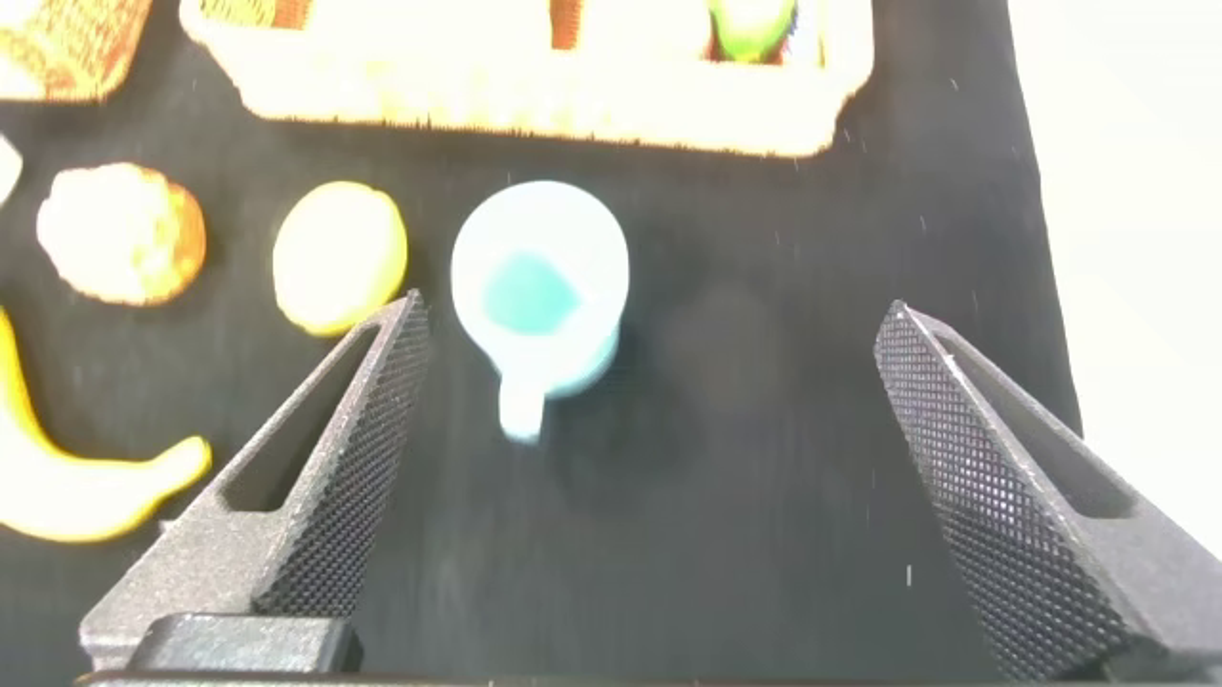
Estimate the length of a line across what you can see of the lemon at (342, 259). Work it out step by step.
Actual span ≈ 7.0 cm
Endpoints: (272, 259), (407, 259)
Span in pixels = 407 - 272 = 135 px
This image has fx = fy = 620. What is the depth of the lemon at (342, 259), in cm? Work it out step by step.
Distance = focal length · actual span / span in pixels = 620 · 7.0 / 135 = 32.1 cm
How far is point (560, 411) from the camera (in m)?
0.35
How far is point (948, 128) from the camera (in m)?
0.41
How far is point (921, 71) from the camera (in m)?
0.43
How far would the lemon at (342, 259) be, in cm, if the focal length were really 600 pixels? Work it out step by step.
Distance = focal length · actual span / span in pixels = 600 · 7.0 / 135 = 31.1 cm
